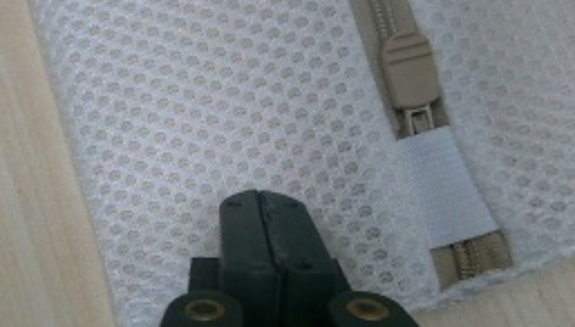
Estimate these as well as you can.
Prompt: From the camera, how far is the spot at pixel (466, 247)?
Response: Approximately 112 mm

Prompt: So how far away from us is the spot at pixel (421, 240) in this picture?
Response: Approximately 112 mm

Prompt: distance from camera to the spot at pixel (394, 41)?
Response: Approximately 120 mm

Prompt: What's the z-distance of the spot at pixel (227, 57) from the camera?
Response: Approximately 118 mm

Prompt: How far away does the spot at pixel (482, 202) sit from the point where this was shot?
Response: Approximately 114 mm

